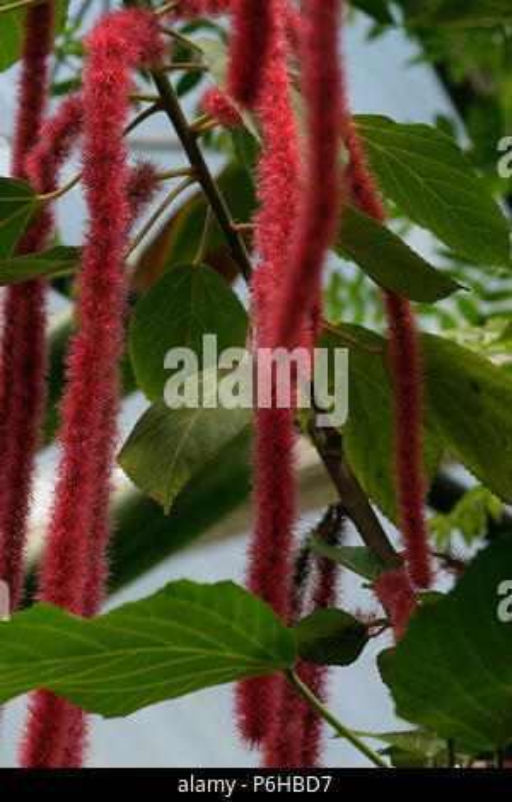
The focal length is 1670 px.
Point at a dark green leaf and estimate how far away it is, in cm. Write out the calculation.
Pixel: (181, 321)
Opposite edges: (133, 367), (224, 282)
Size in the image = √((224 - 133)² + (367 - 282)²) = 125 px
Physical size ≈ 7.5 cm
Depth = focal length × physical size / size in the image = 1670 × 7.5 / 125 = 100.2 cm
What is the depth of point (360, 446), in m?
0.967
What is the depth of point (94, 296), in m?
0.697
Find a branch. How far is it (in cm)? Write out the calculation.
Pixel: (202, 173)
Opposite edges: (156, 70), (250, 278)
Size in the image = √((250 - 156)² + (278 - 70)²) = 228 px
Physical size ≈ 11.8 cm
Depth = focal length × physical size / size in the image = 1670 × 11.8 / 228 = 86.4 cm
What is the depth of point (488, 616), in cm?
64.8
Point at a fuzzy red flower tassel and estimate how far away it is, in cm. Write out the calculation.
Pixel: (89, 357)
Opposite edges: (53, 767), (130, 9)
Size in the image = √((130 - 53)² + (767 - 9)²) = 762 px
Physical size ≈ 32.0 cm
Depth = focal length × physical size / size in the image = 1670 × 32.0 / 762 = 70.1 cm
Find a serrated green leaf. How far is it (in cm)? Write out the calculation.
Pixel: (376, 420)
Opposite edges: (352, 325), (396, 519)
Size in the image = √((396 - 352)² + (519 - 325)²) = 199 px
Physical size ≈ 11.5 cm
Depth = focal length × physical size / size in the image = 1670 × 11.5 / 199 = 96.5 cm
